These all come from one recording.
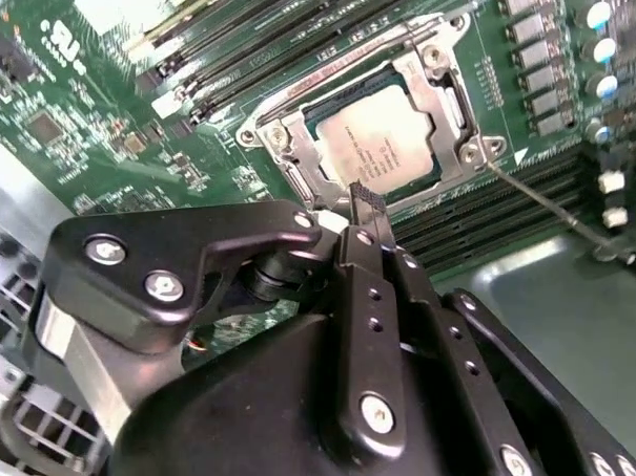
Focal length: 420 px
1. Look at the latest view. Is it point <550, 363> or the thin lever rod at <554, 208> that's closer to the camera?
point <550, 363>
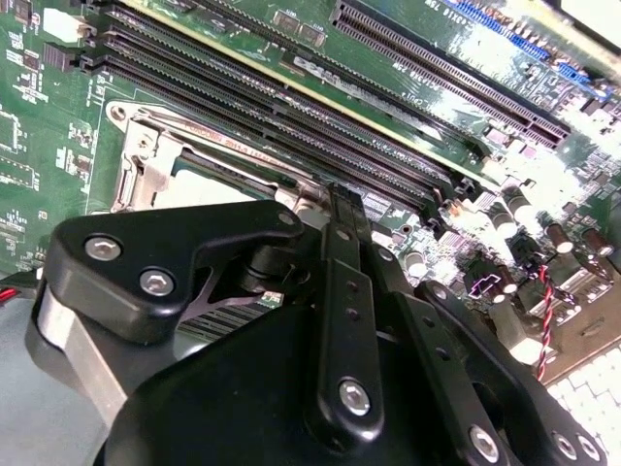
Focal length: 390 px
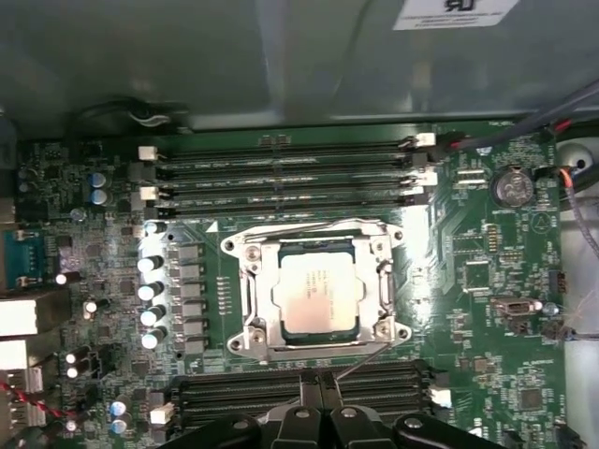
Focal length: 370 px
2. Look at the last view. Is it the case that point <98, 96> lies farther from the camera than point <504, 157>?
Nope.
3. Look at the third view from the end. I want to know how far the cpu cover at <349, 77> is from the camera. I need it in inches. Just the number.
6.4
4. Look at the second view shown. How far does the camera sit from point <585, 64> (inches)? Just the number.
3.1
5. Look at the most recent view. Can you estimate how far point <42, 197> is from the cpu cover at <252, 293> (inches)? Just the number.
5.0
